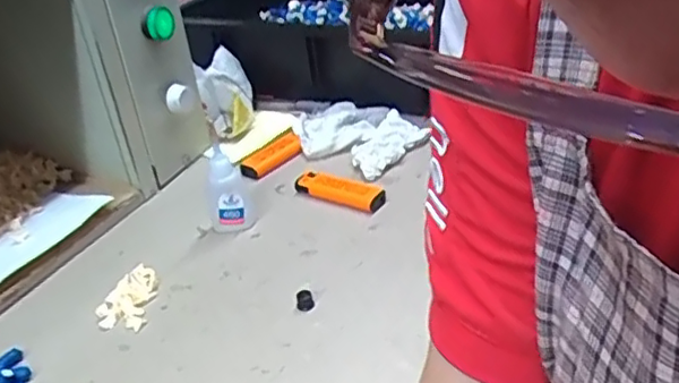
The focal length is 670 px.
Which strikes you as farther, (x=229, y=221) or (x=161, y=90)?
(x=161, y=90)

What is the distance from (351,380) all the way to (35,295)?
0.869 ft

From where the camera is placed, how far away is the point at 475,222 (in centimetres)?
27.4

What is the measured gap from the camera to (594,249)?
0.711 ft

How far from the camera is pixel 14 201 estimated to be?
57.5 centimetres

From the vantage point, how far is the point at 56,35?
59.4 centimetres

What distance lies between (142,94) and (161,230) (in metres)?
0.120

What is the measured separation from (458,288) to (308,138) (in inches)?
14.73

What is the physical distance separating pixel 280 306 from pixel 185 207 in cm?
20.5

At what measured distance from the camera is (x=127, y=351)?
0.434 metres

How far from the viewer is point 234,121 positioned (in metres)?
0.664

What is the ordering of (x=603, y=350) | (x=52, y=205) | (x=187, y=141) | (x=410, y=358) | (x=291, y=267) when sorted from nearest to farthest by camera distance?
(x=603, y=350) → (x=410, y=358) → (x=291, y=267) → (x=52, y=205) → (x=187, y=141)

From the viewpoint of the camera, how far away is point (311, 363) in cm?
41.0

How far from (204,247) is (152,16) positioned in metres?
0.195

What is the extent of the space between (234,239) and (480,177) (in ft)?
0.988

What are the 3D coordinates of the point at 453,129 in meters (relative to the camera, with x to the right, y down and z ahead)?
(0.046, -0.025, 0.276)

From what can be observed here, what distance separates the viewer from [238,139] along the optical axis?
0.670 m

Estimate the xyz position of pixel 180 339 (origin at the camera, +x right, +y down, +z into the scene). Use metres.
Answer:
(-0.104, 0.096, 0.440)

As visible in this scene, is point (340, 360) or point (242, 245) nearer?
point (340, 360)

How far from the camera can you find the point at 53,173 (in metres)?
0.614

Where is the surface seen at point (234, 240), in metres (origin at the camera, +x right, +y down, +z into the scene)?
(-0.082, 0.039, 0.531)

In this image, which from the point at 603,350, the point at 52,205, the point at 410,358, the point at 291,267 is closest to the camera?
the point at 603,350

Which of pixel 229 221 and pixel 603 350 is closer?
pixel 603 350
